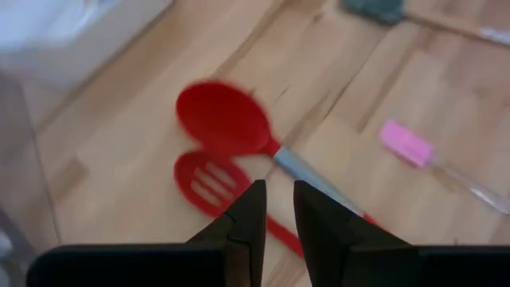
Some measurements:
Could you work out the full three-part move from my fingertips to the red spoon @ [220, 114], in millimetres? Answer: Go 45 mm to the left, 0 mm up and 141 mm forward.
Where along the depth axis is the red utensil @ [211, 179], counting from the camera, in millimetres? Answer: The red utensil @ [211, 179] sits about 251 mm away.
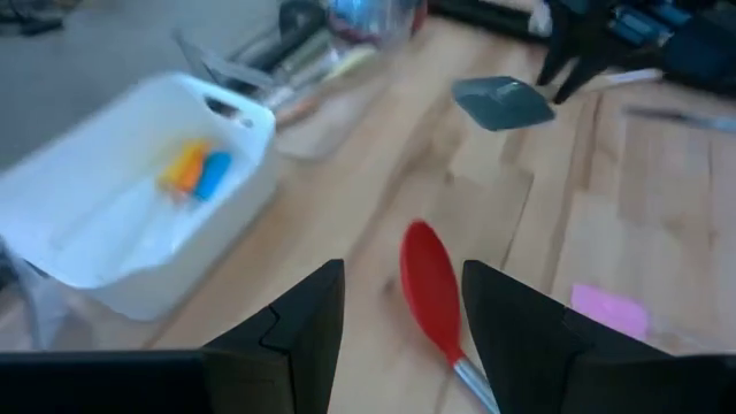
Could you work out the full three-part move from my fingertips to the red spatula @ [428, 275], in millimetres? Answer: Go 33 mm to the right, 89 mm down and 156 mm forward.
